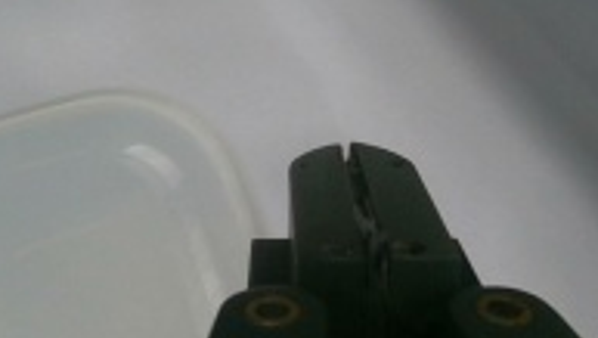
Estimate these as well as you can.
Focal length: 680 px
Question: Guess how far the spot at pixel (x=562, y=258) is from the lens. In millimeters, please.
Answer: It's roughly 188 millimeters from the lens.

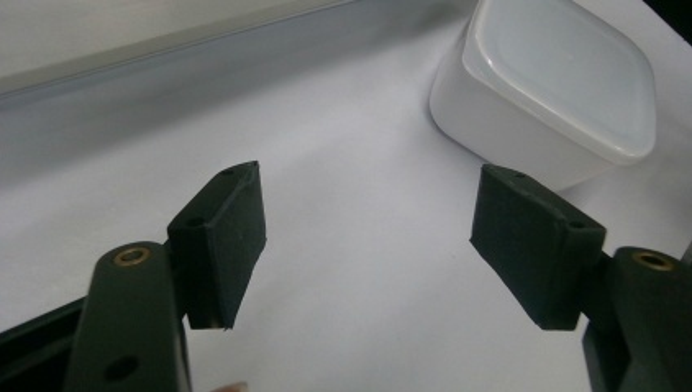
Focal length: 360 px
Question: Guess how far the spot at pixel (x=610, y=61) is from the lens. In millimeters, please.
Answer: It's roughly 222 millimeters from the lens.

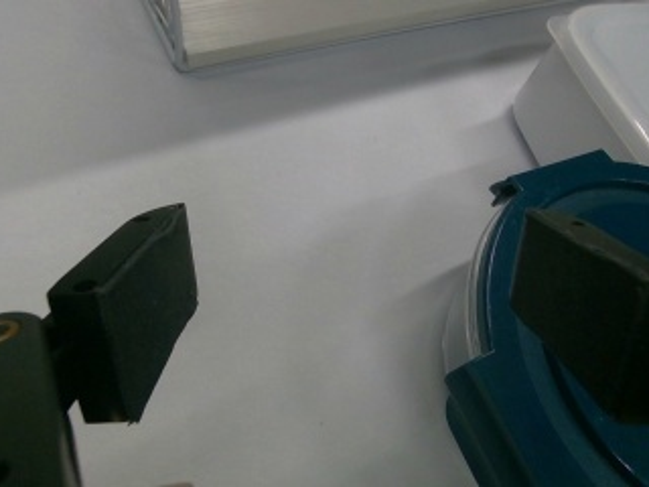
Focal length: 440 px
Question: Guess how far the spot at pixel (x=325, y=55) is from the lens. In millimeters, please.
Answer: It's roughly 270 millimeters from the lens.

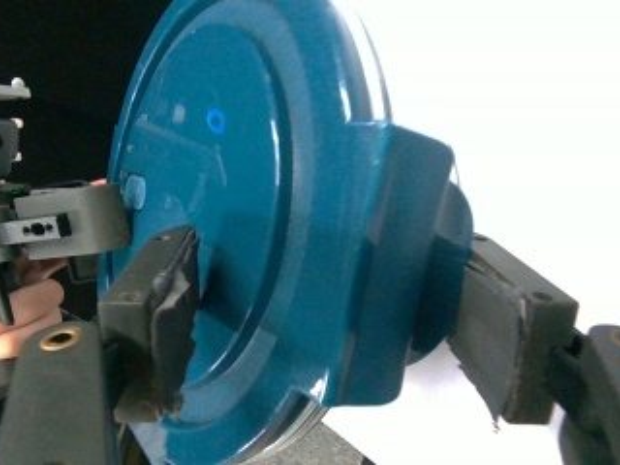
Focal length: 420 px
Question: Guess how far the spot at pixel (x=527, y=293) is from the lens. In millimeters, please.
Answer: It's roughly 66 millimeters from the lens.

